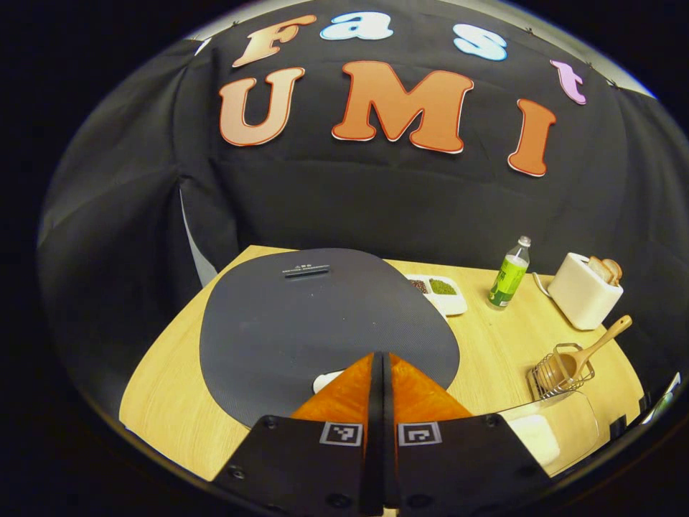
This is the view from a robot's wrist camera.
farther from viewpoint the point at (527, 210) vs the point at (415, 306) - The point at (527, 210)
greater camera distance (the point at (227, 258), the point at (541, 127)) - The point at (227, 258)
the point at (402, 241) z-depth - 0.692 metres
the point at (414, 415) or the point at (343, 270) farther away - The point at (343, 270)
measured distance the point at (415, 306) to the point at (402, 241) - 0.506 metres
